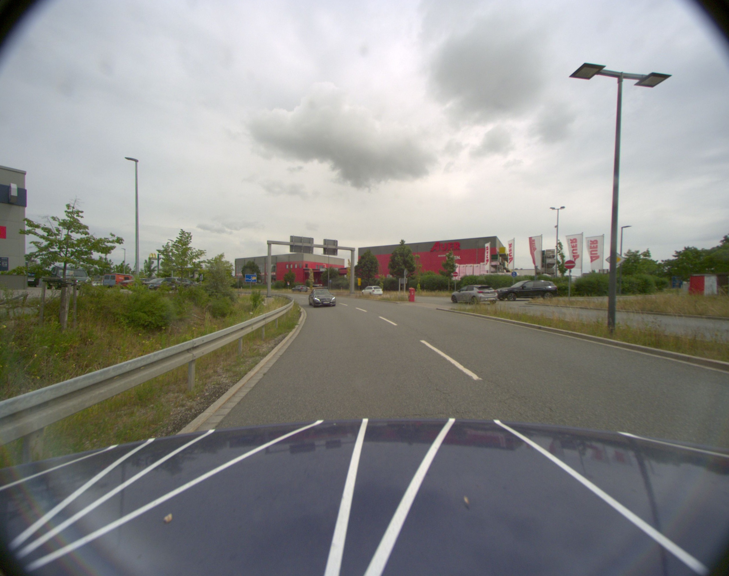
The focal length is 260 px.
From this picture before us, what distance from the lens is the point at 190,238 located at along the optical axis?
1798 cm

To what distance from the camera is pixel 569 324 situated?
28.0 ft

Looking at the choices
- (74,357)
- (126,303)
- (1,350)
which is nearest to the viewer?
(1,350)

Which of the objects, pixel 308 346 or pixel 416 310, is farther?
pixel 416 310

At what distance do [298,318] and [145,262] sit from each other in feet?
187

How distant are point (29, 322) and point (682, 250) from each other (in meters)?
101

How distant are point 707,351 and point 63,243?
1848 centimetres

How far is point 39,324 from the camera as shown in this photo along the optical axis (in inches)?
352

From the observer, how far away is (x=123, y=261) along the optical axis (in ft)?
196

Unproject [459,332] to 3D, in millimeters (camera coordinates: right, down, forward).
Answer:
(3116, 1381, 8542)

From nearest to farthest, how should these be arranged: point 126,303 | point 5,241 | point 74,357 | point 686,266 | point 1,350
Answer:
point 1,350, point 74,357, point 126,303, point 5,241, point 686,266

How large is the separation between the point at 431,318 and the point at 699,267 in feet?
227

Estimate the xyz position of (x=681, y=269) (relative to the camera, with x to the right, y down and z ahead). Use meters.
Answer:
(60.26, -4.13, 48.82)

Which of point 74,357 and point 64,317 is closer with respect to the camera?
point 74,357

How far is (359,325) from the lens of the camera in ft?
36.0

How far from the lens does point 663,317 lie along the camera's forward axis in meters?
10.3

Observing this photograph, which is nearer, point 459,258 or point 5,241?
point 5,241

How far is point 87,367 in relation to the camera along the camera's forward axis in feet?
26.7

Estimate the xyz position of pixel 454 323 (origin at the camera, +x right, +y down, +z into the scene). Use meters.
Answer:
(3.51, 1.31, 10.21)

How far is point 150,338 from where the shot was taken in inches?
481

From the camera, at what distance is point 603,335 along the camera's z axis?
6.32 metres

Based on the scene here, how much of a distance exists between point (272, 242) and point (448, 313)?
23.9m

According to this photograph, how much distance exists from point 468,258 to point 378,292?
31205mm
